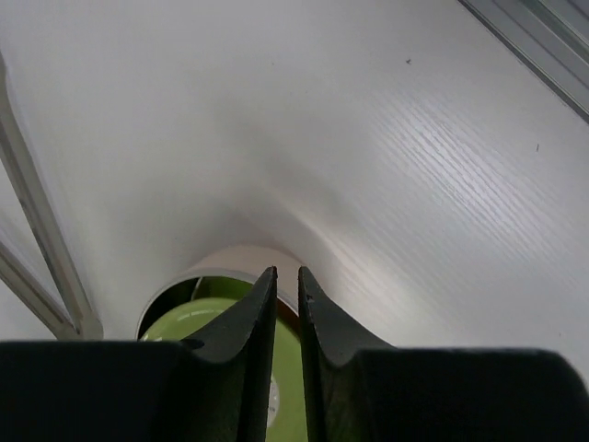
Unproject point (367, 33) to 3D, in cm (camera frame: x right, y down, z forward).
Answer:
(4.3, -11.3, 21.2)

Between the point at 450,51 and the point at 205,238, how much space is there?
197 millimetres

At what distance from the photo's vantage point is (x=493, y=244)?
8.82 inches

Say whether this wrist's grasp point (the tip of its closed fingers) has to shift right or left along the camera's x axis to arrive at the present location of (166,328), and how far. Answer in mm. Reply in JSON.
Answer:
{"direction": "left", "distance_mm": 68}

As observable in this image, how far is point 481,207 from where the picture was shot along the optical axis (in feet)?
0.724

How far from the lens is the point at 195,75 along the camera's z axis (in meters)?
0.236

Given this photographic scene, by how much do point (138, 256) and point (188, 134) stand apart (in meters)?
0.102

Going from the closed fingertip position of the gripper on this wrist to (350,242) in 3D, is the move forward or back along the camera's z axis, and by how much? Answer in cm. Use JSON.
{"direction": "forward", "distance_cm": 9.2}

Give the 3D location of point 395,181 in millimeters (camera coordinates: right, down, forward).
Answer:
(63, -27, 227)

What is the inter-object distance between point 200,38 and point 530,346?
294 mm

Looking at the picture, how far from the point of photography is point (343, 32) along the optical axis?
0.703ft

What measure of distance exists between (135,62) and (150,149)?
2.31 inches

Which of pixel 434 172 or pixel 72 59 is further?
pixel 72 59

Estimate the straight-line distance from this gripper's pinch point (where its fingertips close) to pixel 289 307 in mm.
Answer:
42

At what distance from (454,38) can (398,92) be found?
0.137ft

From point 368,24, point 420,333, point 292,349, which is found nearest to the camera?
point 292,349

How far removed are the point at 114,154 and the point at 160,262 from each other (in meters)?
0.086

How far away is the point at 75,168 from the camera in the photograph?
0.268 metres

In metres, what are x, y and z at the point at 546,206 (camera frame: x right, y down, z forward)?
(0.151, -0.010, 0.214)

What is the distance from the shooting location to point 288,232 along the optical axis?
247 millimetres

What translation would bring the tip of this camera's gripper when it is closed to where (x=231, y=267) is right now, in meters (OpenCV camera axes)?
(-0.031, 0.004, 0.052)

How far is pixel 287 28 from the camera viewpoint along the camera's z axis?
219 mm

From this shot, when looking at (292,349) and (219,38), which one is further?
(219,38)

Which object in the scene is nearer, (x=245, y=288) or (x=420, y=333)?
(x=245, y=288)

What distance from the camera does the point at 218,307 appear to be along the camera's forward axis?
191 millimetres

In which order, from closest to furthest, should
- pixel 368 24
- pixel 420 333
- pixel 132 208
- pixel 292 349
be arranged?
pixel 292 349, pixel 368 24, pixel 420 333, pixel 132 208

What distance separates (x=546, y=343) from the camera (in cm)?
23.2
